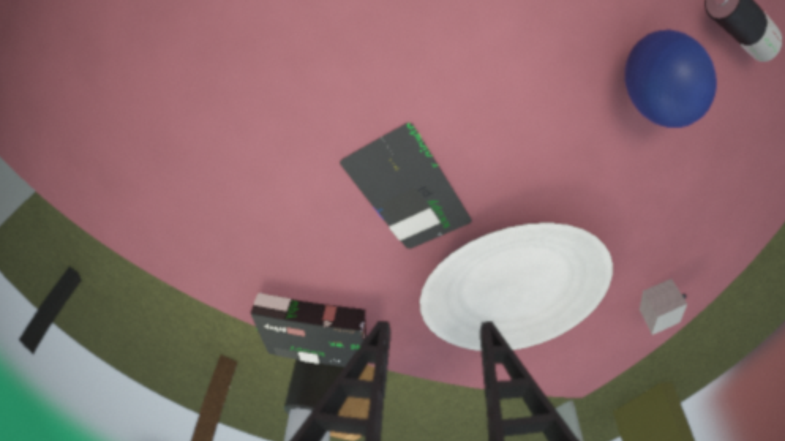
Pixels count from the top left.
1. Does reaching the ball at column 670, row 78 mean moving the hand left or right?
It's right for the ball at column 670, row 78.
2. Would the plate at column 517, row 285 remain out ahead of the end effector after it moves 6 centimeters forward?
Yes.
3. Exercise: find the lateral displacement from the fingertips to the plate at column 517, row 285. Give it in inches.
Should be 2.7 inches right.
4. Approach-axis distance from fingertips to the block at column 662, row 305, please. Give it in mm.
83 millimeters forward.
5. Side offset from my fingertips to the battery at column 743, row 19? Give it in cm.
18.7 centimeters right to line up with the battery at column 743, row 19.
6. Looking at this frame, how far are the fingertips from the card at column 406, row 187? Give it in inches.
roughly 4.2 inches
